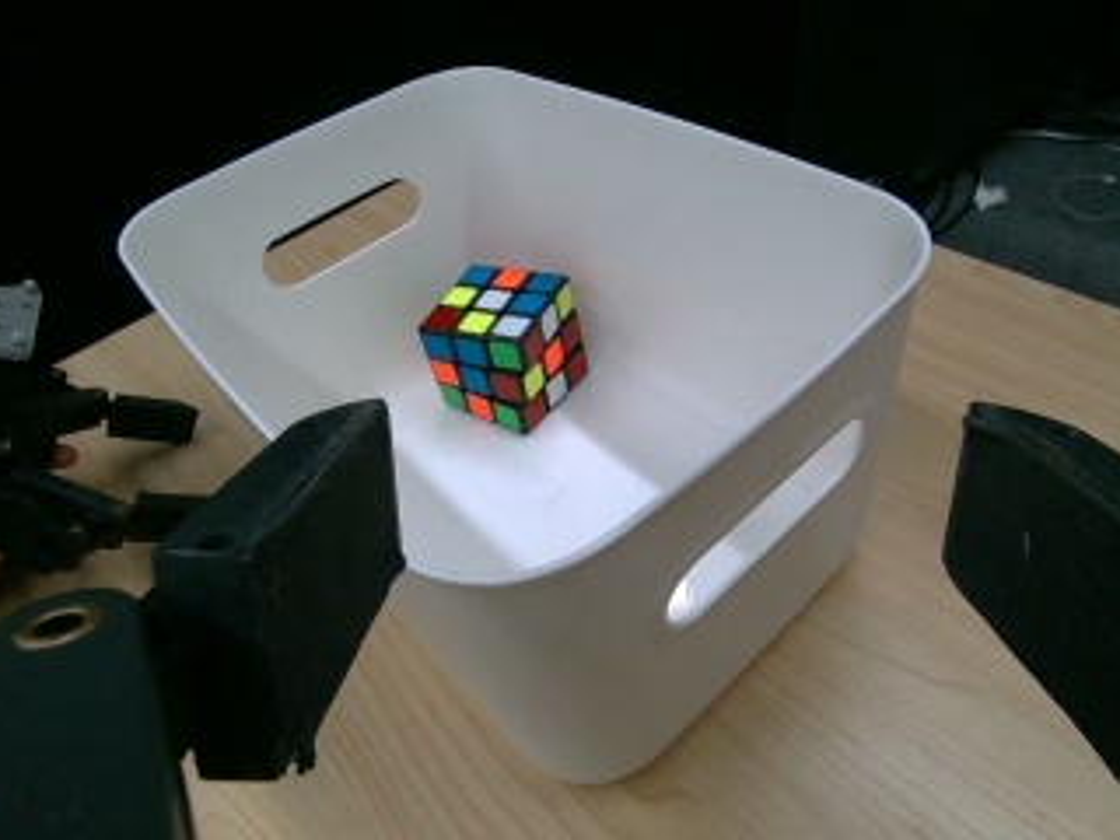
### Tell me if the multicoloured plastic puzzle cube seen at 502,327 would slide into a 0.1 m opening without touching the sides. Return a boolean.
True

